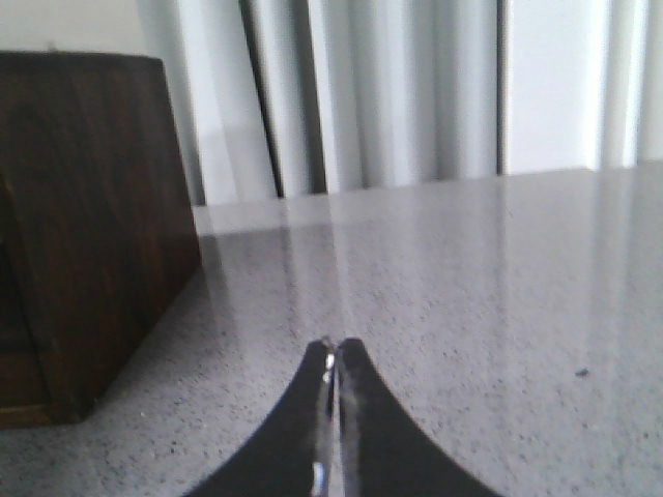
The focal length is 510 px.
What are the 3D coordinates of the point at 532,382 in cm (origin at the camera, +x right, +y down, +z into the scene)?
(11.2, 8.2, 29.0)

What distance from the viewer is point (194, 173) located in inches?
30.68

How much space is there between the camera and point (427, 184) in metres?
0.763

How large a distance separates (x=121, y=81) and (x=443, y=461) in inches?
14.92

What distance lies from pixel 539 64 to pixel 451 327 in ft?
1.676

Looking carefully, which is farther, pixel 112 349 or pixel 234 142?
pixel 234 142

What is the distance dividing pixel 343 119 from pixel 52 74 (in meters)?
0.499

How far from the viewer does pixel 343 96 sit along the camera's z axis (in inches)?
29.33

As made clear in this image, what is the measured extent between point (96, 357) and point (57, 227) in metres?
0.087

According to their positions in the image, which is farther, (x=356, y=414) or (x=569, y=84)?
(x=569, y=84)

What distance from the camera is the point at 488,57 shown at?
71.2 centimetres

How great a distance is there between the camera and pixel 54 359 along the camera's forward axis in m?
0.280

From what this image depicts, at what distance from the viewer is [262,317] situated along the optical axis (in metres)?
0.400

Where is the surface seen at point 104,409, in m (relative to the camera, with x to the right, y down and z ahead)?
(-0.139, 0.103, 0.307)

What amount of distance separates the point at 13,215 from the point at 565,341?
1.065 ft

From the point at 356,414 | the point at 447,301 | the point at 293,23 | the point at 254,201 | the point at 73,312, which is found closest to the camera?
the point at 356,414

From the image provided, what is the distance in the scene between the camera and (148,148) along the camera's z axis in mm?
408

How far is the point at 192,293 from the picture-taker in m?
0.461

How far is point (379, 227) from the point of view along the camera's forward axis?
0.593 meters

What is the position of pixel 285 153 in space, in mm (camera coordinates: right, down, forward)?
(-76, -127, 766)

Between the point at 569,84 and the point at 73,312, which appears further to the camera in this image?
the point at 569,84

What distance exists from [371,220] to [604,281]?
286 mm

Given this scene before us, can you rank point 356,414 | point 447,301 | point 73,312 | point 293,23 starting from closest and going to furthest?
point 356,414, point 73,312, point 447,301, point 293,23
